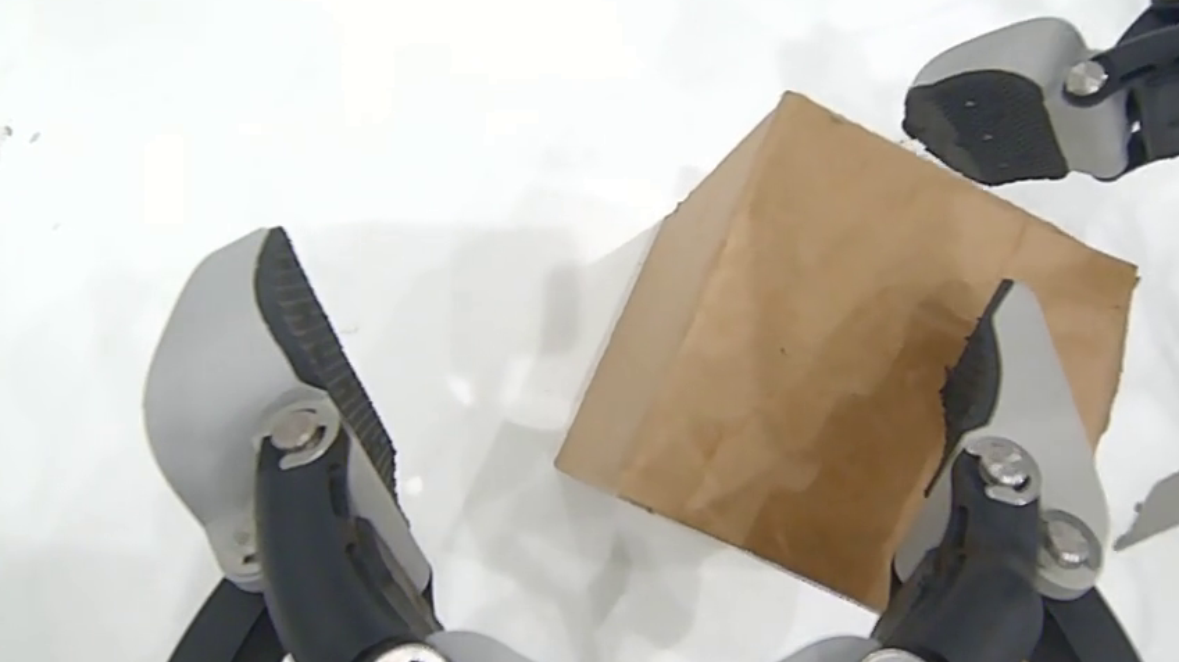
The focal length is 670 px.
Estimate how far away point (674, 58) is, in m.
0.21
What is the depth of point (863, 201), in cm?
12.6
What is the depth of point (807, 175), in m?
0.12
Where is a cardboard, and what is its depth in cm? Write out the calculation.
Pixel: (799, 314)
Endpoints: (776, 562), (951, 173)
Span in pixels = √((951 - 776)² + (562 - 173)²) = 427 px
Real span ≈ 7.9 cm
Depth = focal length × real span / span in pixels = 670 × 7.9 / 427 = 12.4 cm
